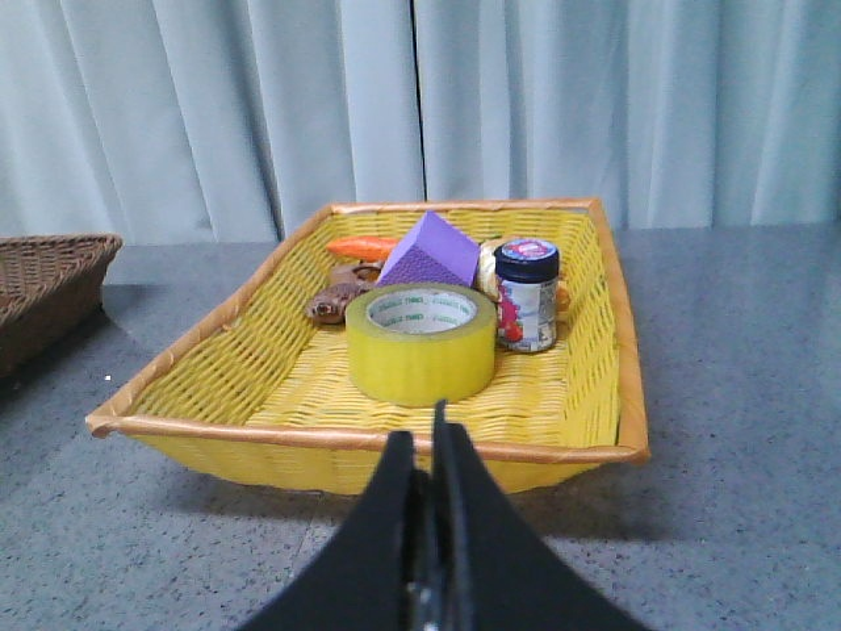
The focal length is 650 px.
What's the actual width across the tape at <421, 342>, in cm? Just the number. 10.5
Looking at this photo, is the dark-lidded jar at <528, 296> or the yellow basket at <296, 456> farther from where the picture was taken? dark-lidded jar
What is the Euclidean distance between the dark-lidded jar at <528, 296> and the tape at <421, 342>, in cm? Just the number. 10.2
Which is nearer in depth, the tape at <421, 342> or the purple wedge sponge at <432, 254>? tape
